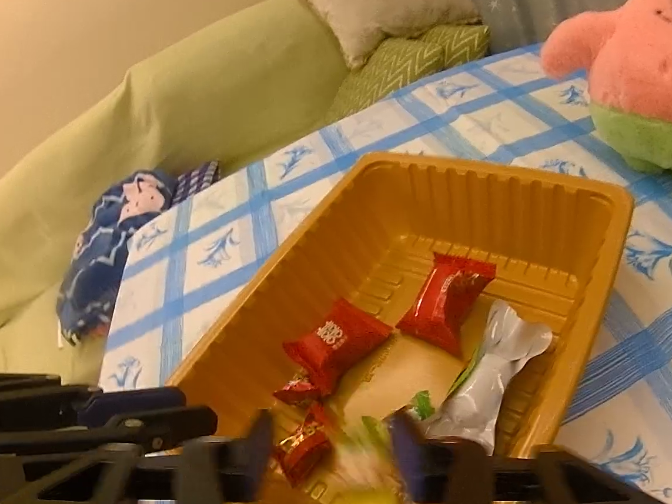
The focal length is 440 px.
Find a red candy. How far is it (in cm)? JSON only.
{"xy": [445, 299], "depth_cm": 26.4}
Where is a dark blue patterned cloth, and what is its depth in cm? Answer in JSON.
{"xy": [126, 206], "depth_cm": 108.6}
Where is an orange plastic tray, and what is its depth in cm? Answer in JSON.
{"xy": [554, 233], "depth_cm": 26.7}
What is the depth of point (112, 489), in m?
0.069
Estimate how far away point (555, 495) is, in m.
0.068
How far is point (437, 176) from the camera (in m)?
0.305
